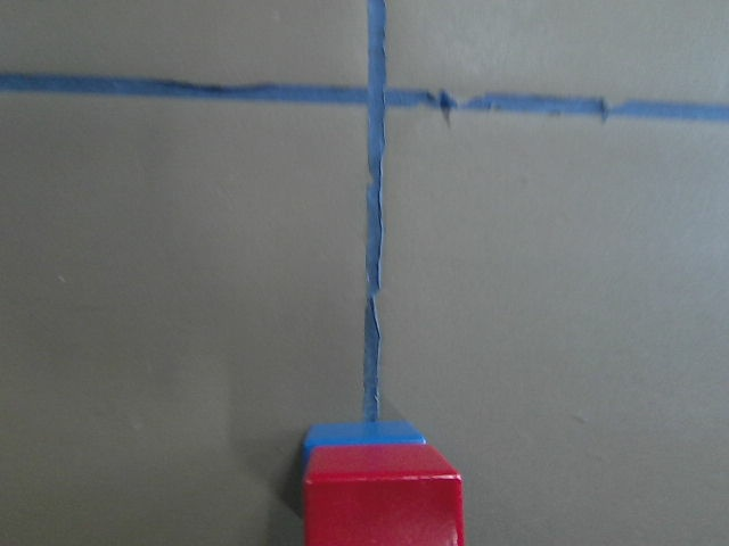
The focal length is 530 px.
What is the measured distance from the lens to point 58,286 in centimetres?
26.0

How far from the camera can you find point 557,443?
268mm

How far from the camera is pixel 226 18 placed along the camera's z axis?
0.282 metres

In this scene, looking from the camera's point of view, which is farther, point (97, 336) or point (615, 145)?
point (615, 145)

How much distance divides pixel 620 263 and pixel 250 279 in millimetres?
194

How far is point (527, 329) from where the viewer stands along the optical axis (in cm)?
27.4

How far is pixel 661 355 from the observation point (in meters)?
0.277

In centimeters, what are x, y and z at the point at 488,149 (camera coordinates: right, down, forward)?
(6.6, -6.8, 28.3)

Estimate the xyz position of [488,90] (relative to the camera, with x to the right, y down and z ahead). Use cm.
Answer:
(6.7, -10.1, 28.7)

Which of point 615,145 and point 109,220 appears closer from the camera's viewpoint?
point 109,220

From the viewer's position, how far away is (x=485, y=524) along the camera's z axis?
26.1cm

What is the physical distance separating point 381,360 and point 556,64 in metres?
0.188

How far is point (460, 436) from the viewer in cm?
26.5

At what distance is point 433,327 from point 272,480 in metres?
0.109

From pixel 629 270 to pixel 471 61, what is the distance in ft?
0.461

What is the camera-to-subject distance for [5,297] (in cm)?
25.8

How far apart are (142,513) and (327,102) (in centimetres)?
22.4

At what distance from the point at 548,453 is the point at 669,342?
87 mm

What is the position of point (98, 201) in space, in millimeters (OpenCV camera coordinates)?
(-134, -37, 267)

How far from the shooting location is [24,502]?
0.813ft
